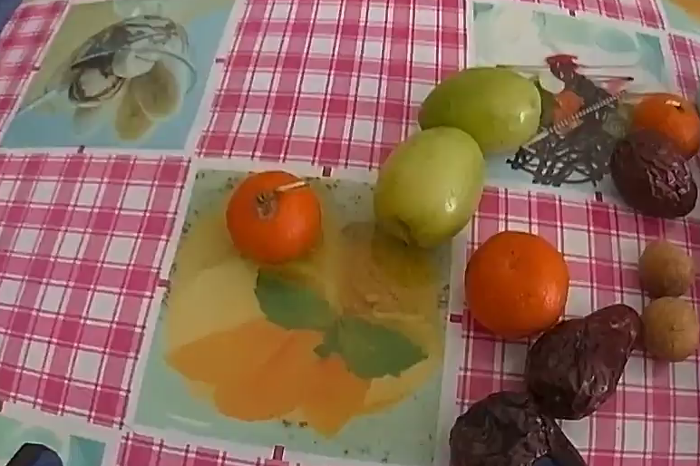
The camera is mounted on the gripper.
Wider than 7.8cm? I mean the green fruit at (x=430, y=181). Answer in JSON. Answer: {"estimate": false}
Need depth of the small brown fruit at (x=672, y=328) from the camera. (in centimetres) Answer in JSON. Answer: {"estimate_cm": 16.9}
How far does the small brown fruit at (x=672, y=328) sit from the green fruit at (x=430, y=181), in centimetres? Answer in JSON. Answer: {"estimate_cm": 10.6}
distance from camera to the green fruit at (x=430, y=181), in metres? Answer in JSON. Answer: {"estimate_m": 0.188}
